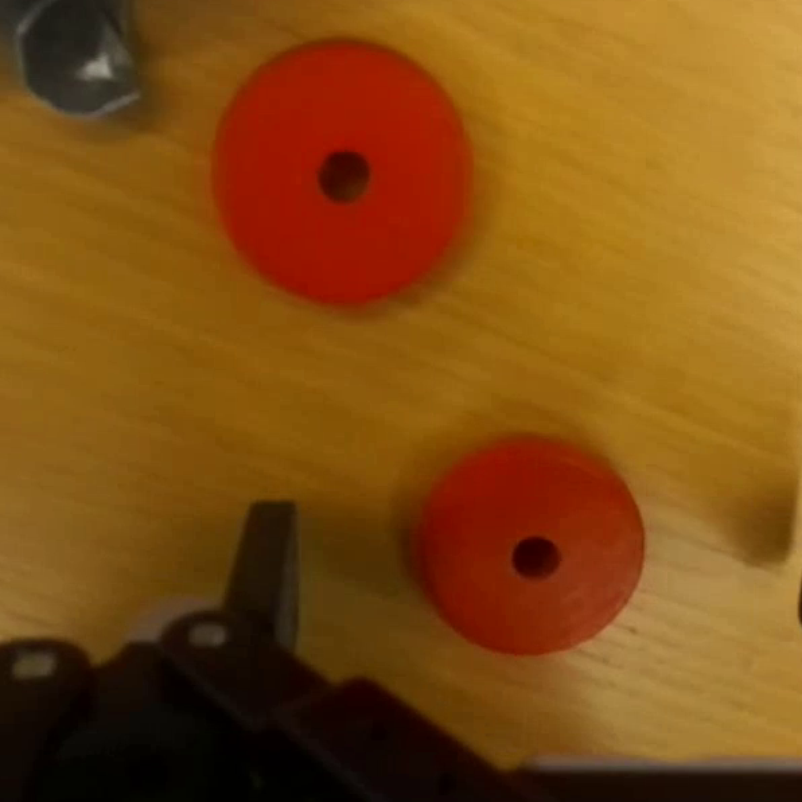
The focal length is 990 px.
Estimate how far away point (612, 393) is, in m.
0.160
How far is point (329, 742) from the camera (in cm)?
9.0
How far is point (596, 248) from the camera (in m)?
0.152
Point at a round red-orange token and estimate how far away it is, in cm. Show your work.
Position in the image: (339, 159)
Edge pixels: (341, 42), (341, 303)
Apparent size = 303 - 42 = 261 px
True size ≈ 3.5 cm
Depth = focal length · true size / apparent size = 990 · 3.5 / 261 = 13.3 cm
